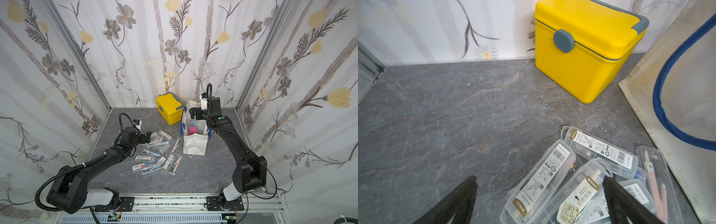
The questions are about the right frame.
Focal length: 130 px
For the tool to point directly at the bag located at <687, 78>, does it move up or down in the camera picture? Up.
How much more forward travel do the fingers need to be level with the bag located at <687, 78> (centimeters)? Round it. About 14 centimeters.
How far to the side of the end effector does the bag located at <687, 78> lie (centimeters)? Round it. 24 centimeters to the right.
